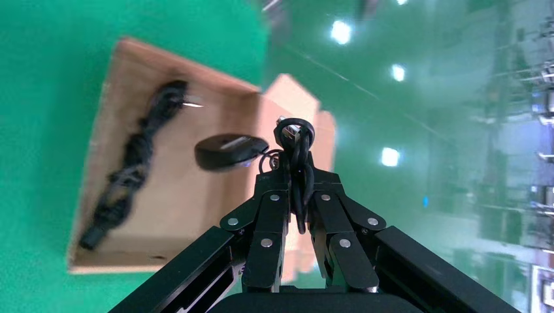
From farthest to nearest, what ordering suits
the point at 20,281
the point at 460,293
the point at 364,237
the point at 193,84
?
the point at 193,84, the point at 20,281, the point at 364,237, the point at 460,293

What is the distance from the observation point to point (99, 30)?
302mm

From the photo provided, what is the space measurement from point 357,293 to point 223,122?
0.337m

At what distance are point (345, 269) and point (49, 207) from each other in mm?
306

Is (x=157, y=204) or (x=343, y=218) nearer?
(x=343, y=218)

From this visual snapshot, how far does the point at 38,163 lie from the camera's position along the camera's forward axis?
267 mm

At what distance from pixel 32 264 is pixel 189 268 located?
0.918 ft

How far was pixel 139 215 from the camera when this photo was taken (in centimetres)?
31.1

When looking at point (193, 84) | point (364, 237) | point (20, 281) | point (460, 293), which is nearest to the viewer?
point (460, 293)

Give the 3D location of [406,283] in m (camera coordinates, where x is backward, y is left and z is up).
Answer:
(-0.088, -0.039, -0.039)

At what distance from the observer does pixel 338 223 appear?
0.099 metres

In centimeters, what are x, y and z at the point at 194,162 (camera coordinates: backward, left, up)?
(-35.6, 10.5, -0.4)

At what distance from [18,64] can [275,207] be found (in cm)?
30.3

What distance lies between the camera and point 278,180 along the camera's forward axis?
0.426ft

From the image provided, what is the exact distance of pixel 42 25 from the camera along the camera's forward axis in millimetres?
273

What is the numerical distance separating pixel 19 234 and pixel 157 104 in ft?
0.578

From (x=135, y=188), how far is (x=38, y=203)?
3.26 inches

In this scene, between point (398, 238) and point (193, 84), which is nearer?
point (398, 238)

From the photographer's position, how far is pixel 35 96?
0.267 meters

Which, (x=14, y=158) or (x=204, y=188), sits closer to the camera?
(x=14, y=158)

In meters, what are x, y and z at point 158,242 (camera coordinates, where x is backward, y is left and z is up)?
(-0.324, 0.137, -0.094)

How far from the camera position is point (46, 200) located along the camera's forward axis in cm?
26.9

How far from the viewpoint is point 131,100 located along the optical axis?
12.26 inches
